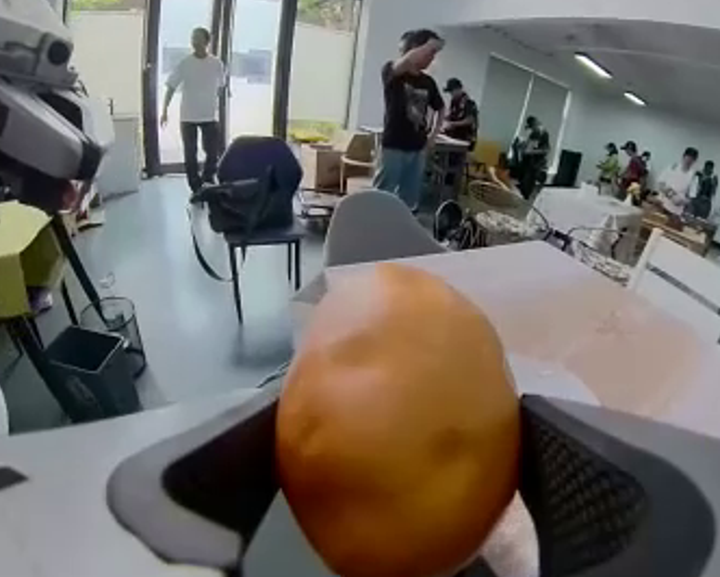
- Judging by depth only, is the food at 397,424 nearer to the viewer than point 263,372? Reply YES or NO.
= YES
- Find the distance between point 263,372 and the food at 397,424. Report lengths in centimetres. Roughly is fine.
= 143
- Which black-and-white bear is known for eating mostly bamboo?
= The giant panda
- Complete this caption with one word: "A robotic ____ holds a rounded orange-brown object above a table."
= Gripper
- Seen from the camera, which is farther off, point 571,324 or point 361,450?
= point 571,324
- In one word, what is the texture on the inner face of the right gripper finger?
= Textured
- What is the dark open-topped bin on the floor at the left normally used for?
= It is normally used for holding rubbish.
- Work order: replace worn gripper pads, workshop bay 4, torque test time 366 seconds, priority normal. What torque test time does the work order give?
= The work order gives a torque test time of 366 seconds.
